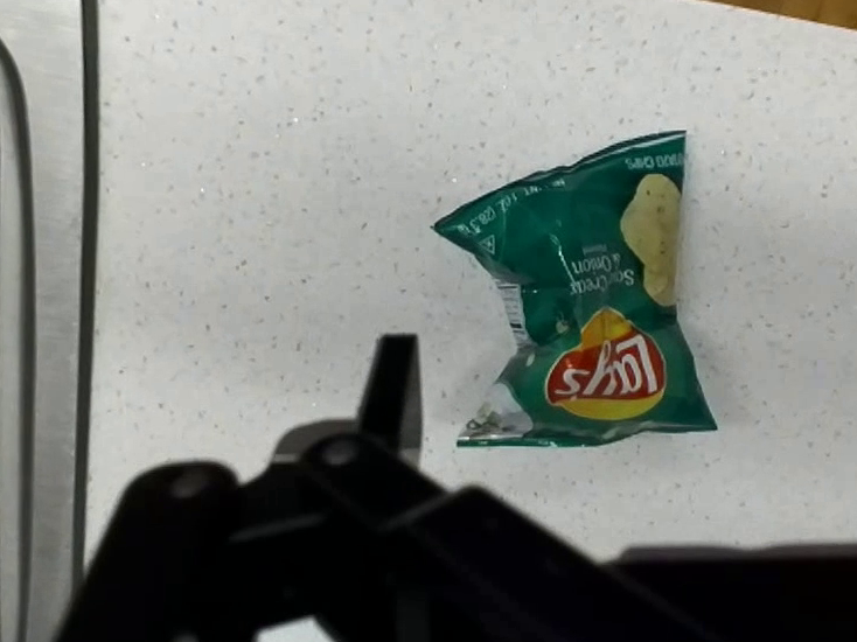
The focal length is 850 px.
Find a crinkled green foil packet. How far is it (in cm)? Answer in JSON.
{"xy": [593, 293], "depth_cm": 37.6}
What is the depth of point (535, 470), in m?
0.472
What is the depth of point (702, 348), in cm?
44.9
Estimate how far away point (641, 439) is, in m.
0.467
